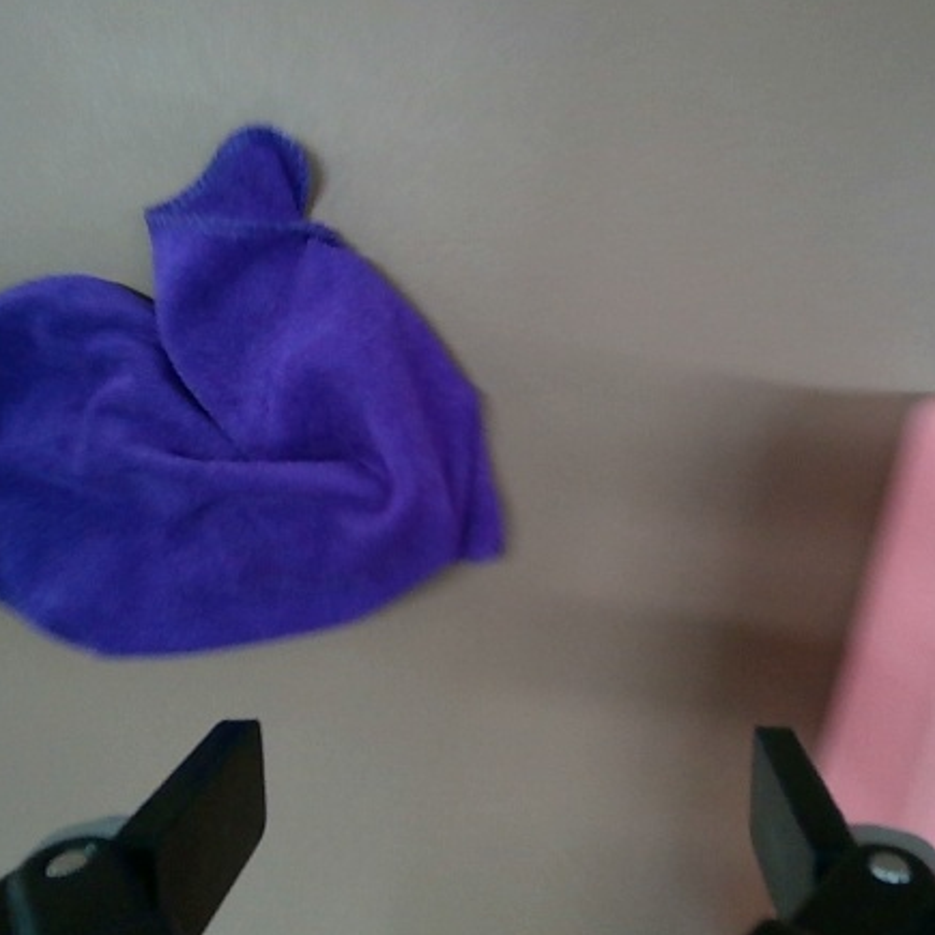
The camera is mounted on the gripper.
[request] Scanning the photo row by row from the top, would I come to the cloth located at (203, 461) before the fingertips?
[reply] Yes.
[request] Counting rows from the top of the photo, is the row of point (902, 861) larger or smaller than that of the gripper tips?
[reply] Larger.
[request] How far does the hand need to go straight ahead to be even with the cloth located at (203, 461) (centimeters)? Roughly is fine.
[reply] 15 cm forward.
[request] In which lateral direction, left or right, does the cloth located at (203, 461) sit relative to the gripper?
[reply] Left.
